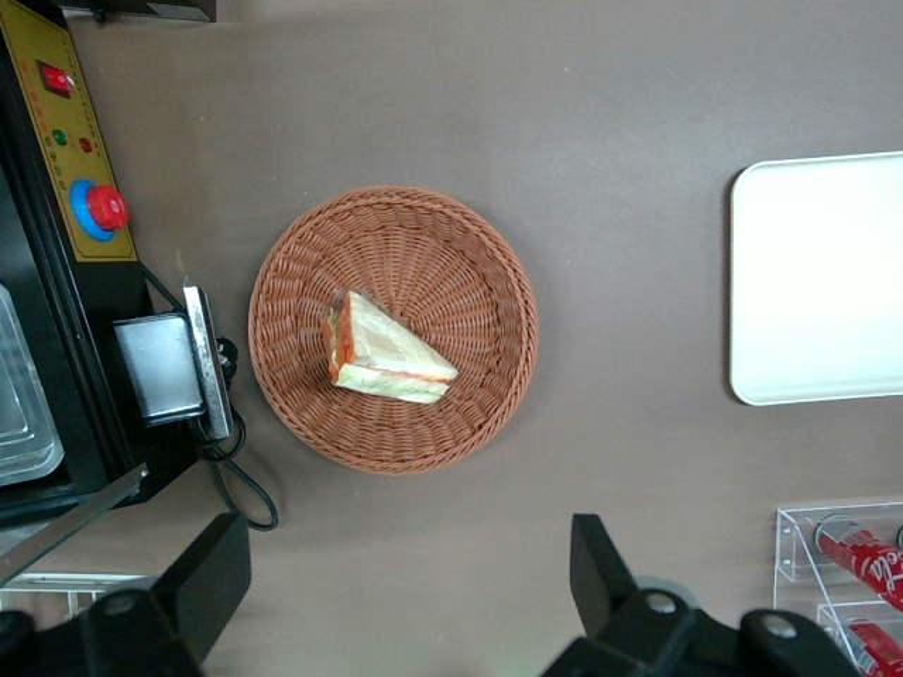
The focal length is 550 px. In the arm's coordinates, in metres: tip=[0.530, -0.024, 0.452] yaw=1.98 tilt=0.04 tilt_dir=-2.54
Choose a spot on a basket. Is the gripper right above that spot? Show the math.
Basket: at (466, 268)
Spot straight below the gripper: (444, 342)
Error right in the picture ≈ 0.024 m
Error up in the picture ≈ 0.079 m
Picture right, in the arm's axes = (cos(yaw), sin(yaw)) = (cos(1.98), sin(1.98)) = (-0.398, 0.917)
Picture up, in the arm's axes = (-sin(yaw), cos(yaw)) = (-0.917, -0.398)
Move = error right × picture right + error up × picture up = 0.024 × (-0.398, 0.917) + 0.079 × (-0.917, -0.398) = (-0.082, -0.009) m
New position = tip + move = (0.530, -0.024) + (-0.082, -0.009) = (0.448, -0.033) m
Length of the move = √((-0.082)² + (-0.009)²) = 0.082 m
Lined up (within 0.02 m)? 0.082 ≥ 0.02, so no
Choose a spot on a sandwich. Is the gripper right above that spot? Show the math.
Sandwich: at (388, 353)
Spot straight below the gripper: (444, 342)
Error right in the picture ≈ -0.050 m
Error up in the picture ≈ 0.001 m
Picture right, in the arm's axes = (cos(yaw), sin(yaw)) = (cos(1.98), sin(1.98)) = (-0.398, 0.917)
Picture up, in the arm's axes = (-sin(yaw), cos(yaw)) = (-0.917, -0.398)
Move = error right × picture right + error up × picture up = -0.050 × (-0.398, 0.917) + 0.001 × (-0.917, -0.398) = (0.019, -0.046) m
New position = tip + move = (0.530, -0.024) + (0.019, -0.046) = (0.549, -0.070) m
Length of the move = √(0.019² + (-0.046)²) = 0.050 m
Lined up (within 0.02 m)? 0.050 ≥ 0.02, so no
